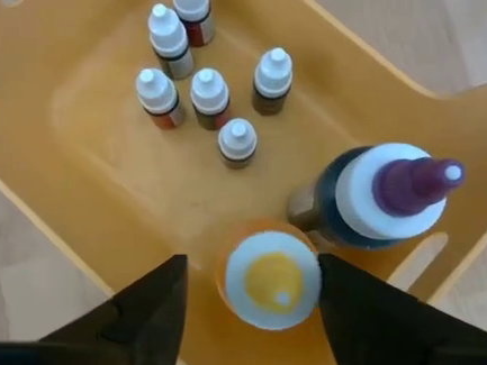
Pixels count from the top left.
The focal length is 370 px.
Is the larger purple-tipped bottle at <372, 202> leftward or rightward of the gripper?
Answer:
right
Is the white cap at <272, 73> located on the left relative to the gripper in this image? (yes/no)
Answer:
no
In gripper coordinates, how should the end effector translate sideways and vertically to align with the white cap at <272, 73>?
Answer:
right: 12 millimetres; up: 56 millimetres
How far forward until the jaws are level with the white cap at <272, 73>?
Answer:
78 millimetres
